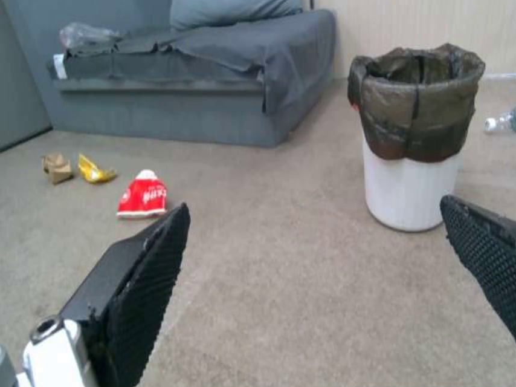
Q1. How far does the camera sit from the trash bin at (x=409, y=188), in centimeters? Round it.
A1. About 62 centimeters.

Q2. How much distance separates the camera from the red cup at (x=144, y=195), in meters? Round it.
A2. About 0.81 meters.

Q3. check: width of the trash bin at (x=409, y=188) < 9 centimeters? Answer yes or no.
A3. No.

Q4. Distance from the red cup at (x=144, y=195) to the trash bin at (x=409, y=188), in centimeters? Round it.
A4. About 68 centimeters.

